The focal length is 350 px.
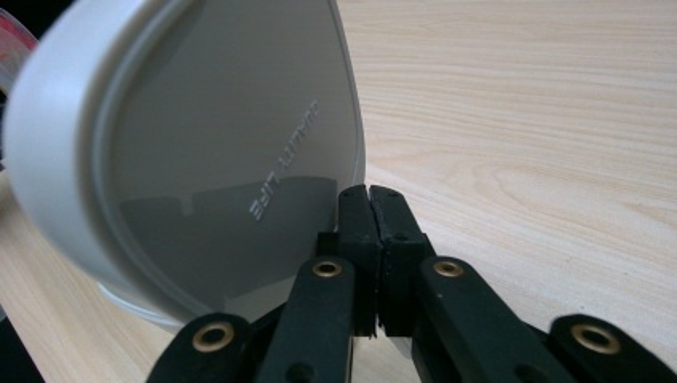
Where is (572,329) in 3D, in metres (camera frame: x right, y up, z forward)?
(0.038, -0.023, 0.056)

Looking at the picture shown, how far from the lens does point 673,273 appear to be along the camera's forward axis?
16.3cm

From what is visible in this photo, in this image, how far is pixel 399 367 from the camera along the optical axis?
17.2cm

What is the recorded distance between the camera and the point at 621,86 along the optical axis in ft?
0.789

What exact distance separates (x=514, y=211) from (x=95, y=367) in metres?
0.281

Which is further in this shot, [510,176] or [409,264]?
[510,176]

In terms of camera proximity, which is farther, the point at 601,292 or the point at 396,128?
the point at 396,128

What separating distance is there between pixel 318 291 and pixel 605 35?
13.26 inches

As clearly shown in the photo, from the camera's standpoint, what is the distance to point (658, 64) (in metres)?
0.243

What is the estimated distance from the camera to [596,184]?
0.201m

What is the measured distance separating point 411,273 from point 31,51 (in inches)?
8.75

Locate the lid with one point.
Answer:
(198, 134)

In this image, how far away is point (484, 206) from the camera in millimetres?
214

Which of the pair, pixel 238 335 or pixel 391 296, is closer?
pixel 238 335

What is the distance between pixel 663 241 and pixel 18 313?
432mm

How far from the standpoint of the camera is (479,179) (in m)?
0.227

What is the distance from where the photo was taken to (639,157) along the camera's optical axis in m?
0.204

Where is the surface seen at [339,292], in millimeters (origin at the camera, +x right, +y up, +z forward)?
(0, -19, 64)
